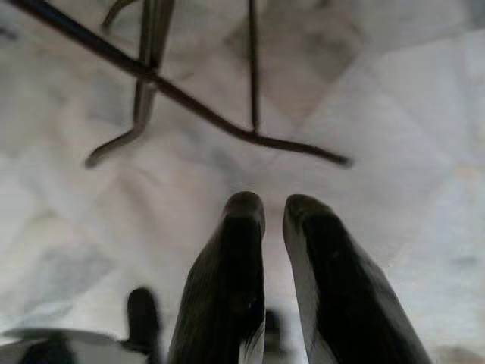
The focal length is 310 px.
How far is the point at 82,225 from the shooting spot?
2.419ft

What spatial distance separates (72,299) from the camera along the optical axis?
68.3cm

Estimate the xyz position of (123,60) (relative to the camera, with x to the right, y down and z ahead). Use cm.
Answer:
(-14.0, -14.1, 35.9)

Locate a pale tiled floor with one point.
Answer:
(394, 99)

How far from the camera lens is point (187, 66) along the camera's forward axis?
838mm

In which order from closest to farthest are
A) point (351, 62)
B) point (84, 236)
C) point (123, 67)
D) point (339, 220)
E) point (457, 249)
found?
1. point (339, 220)
2. point (123, 67)
3. point (457, 249)
4. point (84, 236)
5. point (351, 62)

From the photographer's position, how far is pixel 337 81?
80.5cm

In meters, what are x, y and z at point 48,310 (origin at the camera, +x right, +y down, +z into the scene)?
(-0.437, 0.291, 0.685)

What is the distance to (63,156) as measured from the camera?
81.4 centimetres

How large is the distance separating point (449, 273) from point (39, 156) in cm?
102.2

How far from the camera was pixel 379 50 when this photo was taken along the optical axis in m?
0.826

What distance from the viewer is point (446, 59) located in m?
0.814

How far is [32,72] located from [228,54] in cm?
57.8

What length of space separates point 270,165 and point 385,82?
392 mm

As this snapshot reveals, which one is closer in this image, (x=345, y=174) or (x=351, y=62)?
(x=345, y=174)

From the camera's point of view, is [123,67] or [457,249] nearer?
[123,67]

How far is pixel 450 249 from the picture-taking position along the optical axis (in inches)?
24.85

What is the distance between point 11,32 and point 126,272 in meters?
0.837
